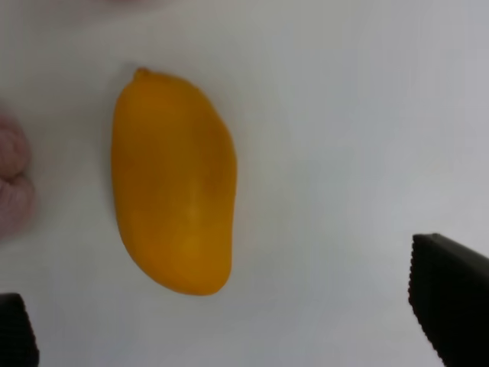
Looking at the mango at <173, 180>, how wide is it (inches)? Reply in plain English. Width-wise, the mango at <173, 180> comes in at 2.7in.
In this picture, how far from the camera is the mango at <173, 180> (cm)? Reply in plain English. The camera is separated from the mango at <173, 180> by 24.0cm.
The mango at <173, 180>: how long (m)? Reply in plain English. Tip to tip, the mango at <173, 180> measures about 0.116m.
